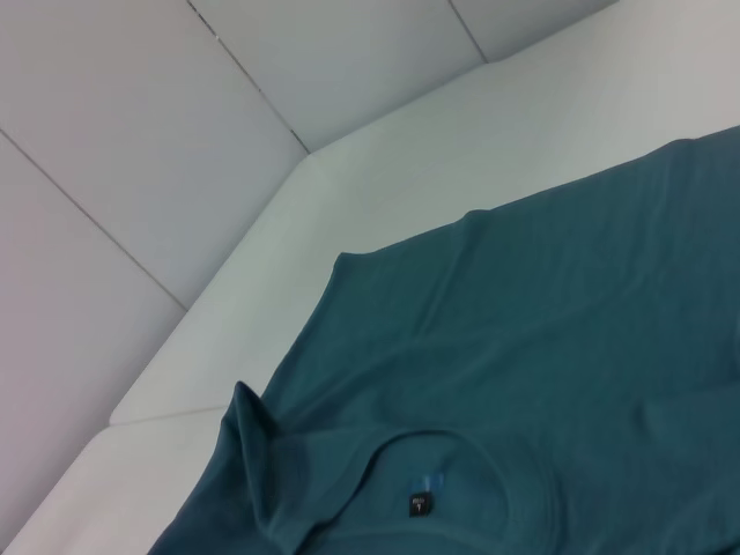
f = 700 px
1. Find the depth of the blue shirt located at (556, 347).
Around 45.2 cm.
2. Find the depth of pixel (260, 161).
Around 115.4 cm.
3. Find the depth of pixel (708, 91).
Around 56.5 cm.
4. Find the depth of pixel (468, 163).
Around 76.1 cm.
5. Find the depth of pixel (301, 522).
Around 48.4 cm.
